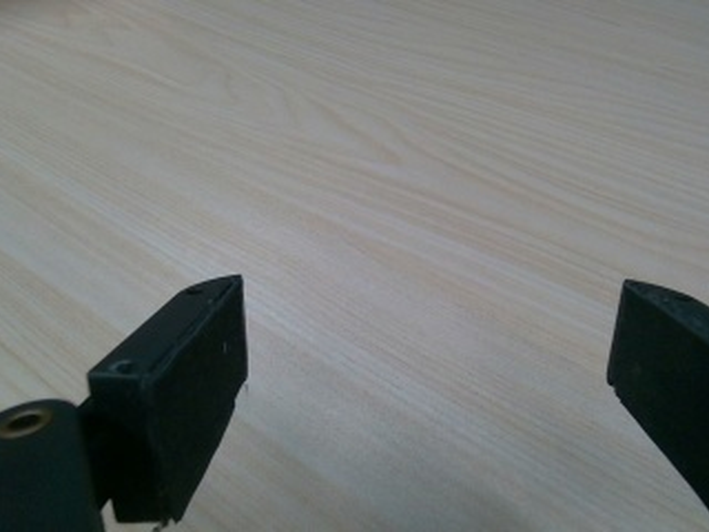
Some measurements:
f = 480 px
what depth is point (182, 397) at 7.4 centimetres
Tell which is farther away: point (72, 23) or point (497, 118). Point (72, 23)
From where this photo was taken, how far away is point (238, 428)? 13.7 centimetres
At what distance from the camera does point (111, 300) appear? 16.6 centimetres
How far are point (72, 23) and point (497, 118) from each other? 27.1 centimetres
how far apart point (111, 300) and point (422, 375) 10.7 centimetres
